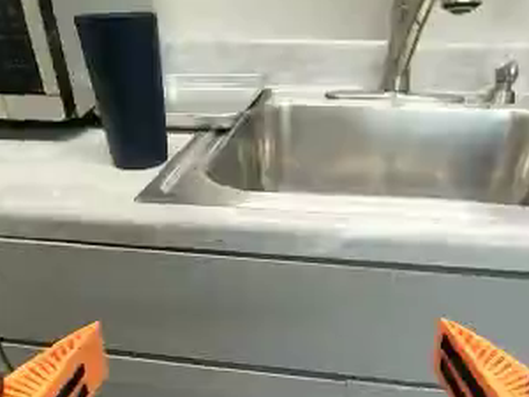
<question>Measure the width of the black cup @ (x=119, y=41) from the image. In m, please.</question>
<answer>0.075 m</answer>
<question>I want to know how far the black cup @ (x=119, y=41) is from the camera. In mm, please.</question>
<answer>440 mm</answer>
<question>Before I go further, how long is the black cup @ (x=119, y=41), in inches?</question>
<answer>6.6 in</answer>
